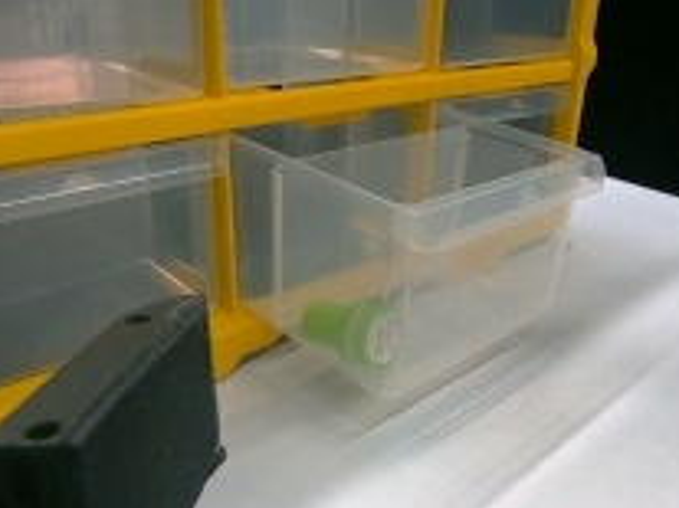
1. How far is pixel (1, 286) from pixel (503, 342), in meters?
0.221 m
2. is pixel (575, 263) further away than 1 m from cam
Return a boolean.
false
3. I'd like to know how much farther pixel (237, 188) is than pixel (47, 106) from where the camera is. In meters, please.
0.043 m
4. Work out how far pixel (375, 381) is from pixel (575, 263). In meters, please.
0.229 m
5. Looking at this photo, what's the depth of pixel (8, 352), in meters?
0.272 m
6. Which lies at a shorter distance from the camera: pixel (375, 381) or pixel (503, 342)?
pixel (375, 381)
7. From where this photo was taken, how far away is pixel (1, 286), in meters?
0.262 m
